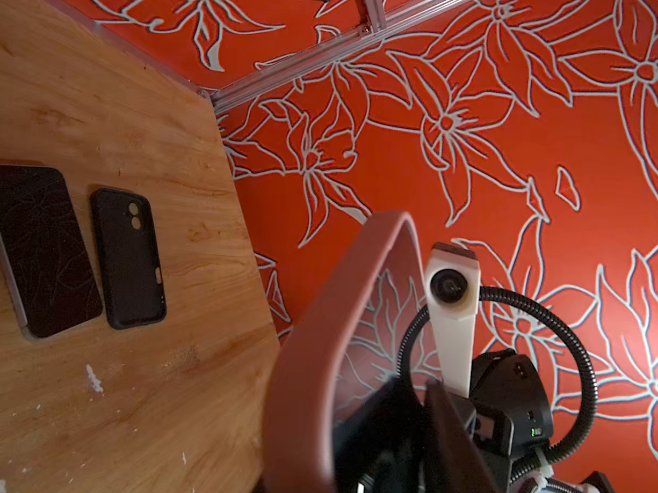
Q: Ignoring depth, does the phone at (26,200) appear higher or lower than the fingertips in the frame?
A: higher
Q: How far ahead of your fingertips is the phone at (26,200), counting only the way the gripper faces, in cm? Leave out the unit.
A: 22.9
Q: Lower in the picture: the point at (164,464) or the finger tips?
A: the point at (164,464)
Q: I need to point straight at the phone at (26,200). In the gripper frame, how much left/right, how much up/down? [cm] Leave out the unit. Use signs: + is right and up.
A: -30.1, -6.2
